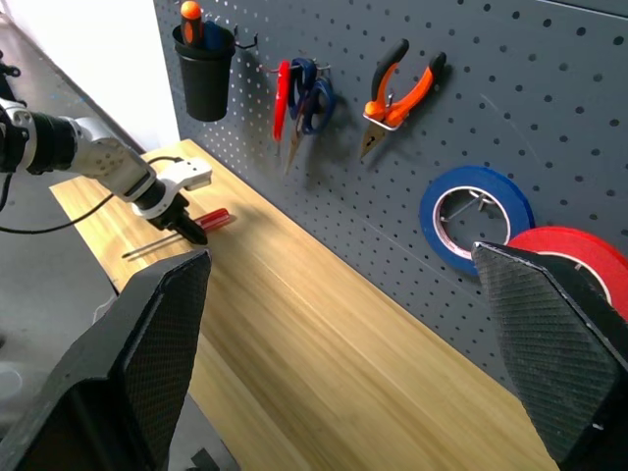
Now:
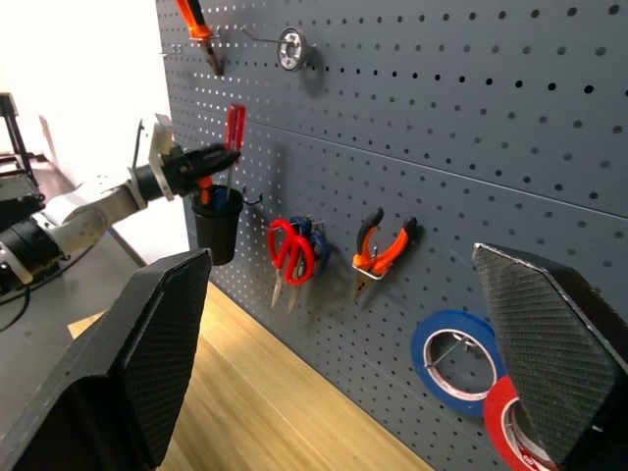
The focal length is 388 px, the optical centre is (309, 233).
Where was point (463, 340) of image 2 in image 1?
[480, 197]
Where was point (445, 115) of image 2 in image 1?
out of view
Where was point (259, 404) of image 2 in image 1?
[256, 266]
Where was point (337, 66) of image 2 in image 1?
out of view
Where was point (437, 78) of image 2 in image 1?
out of view
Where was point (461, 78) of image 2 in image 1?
out of view
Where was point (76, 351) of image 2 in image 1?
on the gripper
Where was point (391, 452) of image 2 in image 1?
[386, 310]
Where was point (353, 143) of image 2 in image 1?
out of view
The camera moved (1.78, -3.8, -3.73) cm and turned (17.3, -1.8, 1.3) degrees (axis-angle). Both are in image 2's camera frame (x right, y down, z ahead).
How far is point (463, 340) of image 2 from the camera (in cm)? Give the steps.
Same point in image 1: (480, 197)
Lens distortion: small
Corrected for the turn = (480, 197) rotated by (-17.3, 1.8, -1.3) degrees = (498, 312)
Shift in x = 498 - 463 = 35 px
Pixels from centre = 498 - 309 = 189 px
Depth = (focal length * move right - pixels from centre * move ahead) / shift = (388 * 1.78 - 189 * (-3.73)) / 35 = (690.64 - (-704.97)) / 35 = 1395.61 / 35 = 39.9 cm
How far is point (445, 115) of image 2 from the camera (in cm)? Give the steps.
Same point in image 1: out of view, so can't triangulate
Depth by eye ~ 36.0 cm
